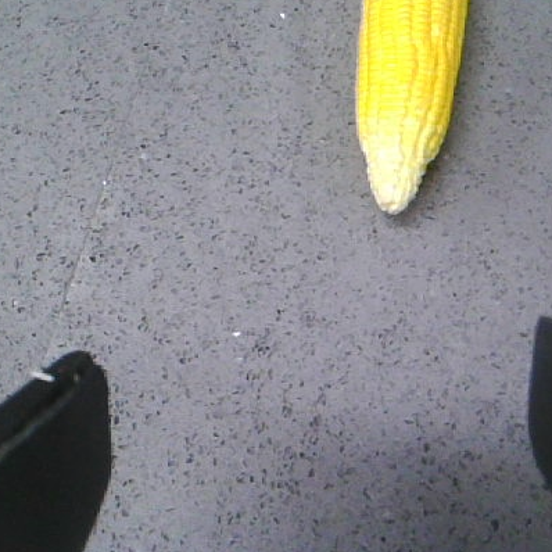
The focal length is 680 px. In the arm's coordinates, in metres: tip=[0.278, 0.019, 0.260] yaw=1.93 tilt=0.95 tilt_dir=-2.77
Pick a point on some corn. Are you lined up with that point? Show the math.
Corn: at (415, 3)
Going straight down, the gripper lands at: (337, 537)
Gap right in the image ≈ 0.043 m
Gap up in the image ≈ 0.210 m
Image right, in the arm's axes = (cos(yaw), sin(yaw)) = (cos(1.93), sin(1.93)) = (-0.352, 0.936)
Image up, in the arm's axes = (-sin(yaw), cos(yaw)) = (-0.936, -0.352)
Move = gap right × image right + gap up × image up = 0.043 × (-0.352, 0.936) + 0.210 × (-0.936, -0.352) = (-0.212, -0.034) m
Goal = tip + move = (0.278, 0.019) + (-0.212, -0.034) = (0.066, -0.015) m
Length of the move = √((-0.212)² + (-0.034)²) = 0.215 m
Lined up (within 0.02 m)? 0.215 ≥ 0.02, so no
